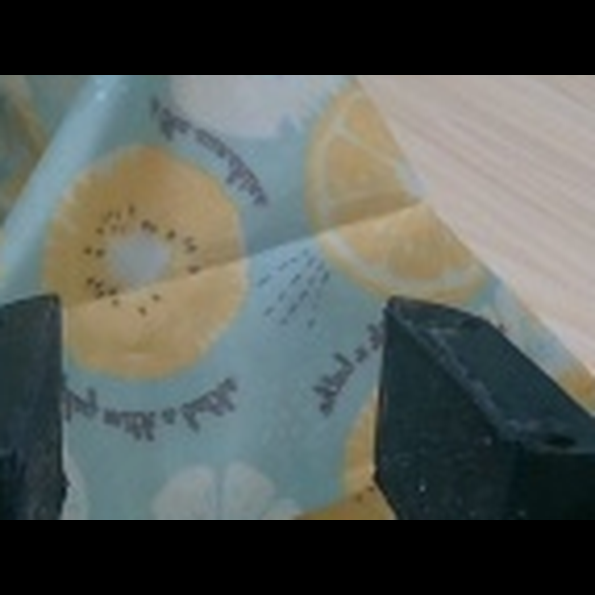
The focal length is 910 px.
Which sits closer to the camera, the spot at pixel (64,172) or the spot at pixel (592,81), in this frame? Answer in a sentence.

That's the spot at pixel (64,172).

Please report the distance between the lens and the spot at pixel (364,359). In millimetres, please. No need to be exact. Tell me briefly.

Estimated at 196mm.

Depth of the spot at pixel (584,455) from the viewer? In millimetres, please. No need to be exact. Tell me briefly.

Roughly 75mm from the viewpoint.

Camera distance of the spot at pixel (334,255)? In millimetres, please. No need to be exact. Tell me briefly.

Maybe 192mm.

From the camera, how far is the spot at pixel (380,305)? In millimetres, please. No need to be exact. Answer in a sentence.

It's roughly 198mm from the lens.

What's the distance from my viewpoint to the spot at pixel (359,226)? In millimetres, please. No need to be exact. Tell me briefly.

Estimated at 196mm.

